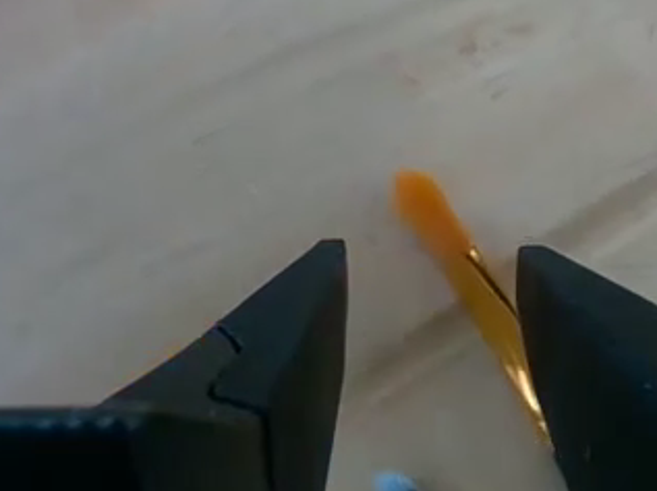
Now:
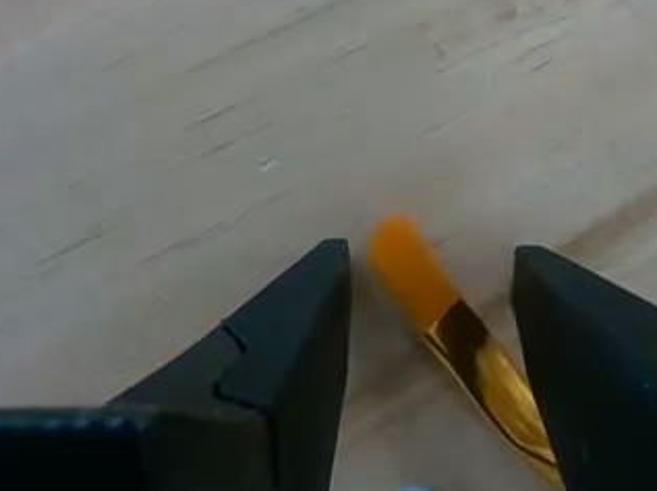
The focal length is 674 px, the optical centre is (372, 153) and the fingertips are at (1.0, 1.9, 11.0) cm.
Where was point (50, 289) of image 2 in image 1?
[60, 294]
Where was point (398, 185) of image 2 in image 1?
[378, 198]
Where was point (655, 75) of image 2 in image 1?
[603, 100]
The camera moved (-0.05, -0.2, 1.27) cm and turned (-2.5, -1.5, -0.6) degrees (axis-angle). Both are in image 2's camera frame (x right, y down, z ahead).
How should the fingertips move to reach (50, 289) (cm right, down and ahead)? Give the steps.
Same point in image 1: (60, 294)
Lens distortion: small
Without the rotation = (60, 294) rotated by (2.5, 1.5, 0.6) degrees = (82, 259)
Shift in x = 82 − 50 = 32 px
Pixels from centre = 82 − 372 = -290 px
Depth = (focal length × move right − pixels from centre × move ahead) ÷ shift = (674 × (-0.05) − (-290) × 1.27) ÷ 32 = (-33.7 − (-368.3)) ÷ 32 = 334.6 ÷ 32 = 10.5 cm
Right of the camera = (x − centre x) × depth ÷ focal length = (50 − 372) × 10.5 ÷ 674 = -5.0 cm
Down from the camera = (y − centre y) × depth ÷ focal length = (289 − 153) × 10.5 ÷ 674 = 2.1 cm
Offset = (right, down, depth) − fingertips = (-5.0, 2.1, 10.5) − (1.0, 1.9, 11.0) = (-6.0, 0.2, -0.5) cm
Between the fingers? no
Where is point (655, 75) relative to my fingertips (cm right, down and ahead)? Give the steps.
Same point in image 1: (603, 100)
Lens distortion: small
Without the rotation = (603, 100) rotated by (2.5, 1.5, 0.6) degrees = (625, 72)
Shift in x = 625 − 655 = -30 px
Pixels from centre = 625 − 372 = 253 px
Depth = (focal length × move right − pixels from centre × move ahead) ÷ shift = (674 × (-0.05) − 253 × 1.27) ÷ (-30) = (-33.7 − 321.31) ÷ (-30) = -355.01 ÷ (-30) = 11.8 cm
Right of the camera = (x − centre x) × depth ÷ focal length = (655 − 372) × 11.8 ÷ 674 = 5.0 cm
Down from the camera = (y − centre y) × depth ÷ focal length = (75 − 153) × 11.8 ÷ 674 = -1.4 cm
Offset = (right, down, depth) − fingertips = (5.0, -1.4, 11.8) − (1.0, 1.9, 11.0) = (4.0, -3.3, 0.8) cm
Between the fingers? no
